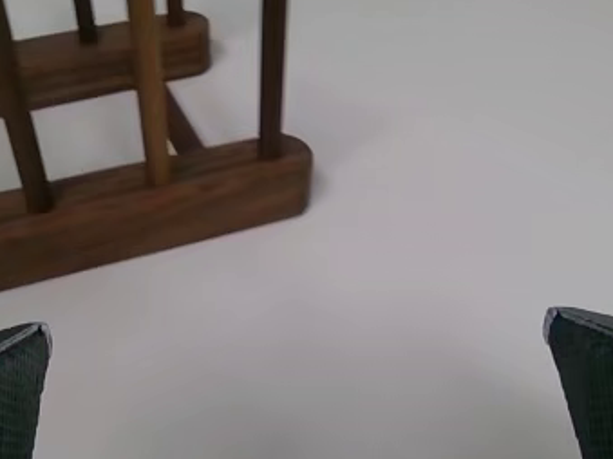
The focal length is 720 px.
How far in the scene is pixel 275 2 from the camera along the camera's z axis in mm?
200

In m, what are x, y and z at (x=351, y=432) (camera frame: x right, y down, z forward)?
(0.010, 0.047, 0.162)

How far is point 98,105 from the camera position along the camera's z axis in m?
0.289

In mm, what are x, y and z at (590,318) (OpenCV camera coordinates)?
(37, 12, 97)

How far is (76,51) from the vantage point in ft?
0.943

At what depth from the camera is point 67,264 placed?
0.695ft

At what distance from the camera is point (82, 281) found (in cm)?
21.2

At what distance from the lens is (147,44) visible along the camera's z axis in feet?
0.629

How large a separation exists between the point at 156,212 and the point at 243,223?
0.029 meters

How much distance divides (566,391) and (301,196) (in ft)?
0.476

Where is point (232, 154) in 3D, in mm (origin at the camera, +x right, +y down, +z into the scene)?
(-25, -24, 236)

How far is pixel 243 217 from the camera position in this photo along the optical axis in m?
0.232

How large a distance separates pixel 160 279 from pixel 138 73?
60 mm

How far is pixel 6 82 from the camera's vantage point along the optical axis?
178mm

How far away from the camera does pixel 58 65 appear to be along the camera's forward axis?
283mm
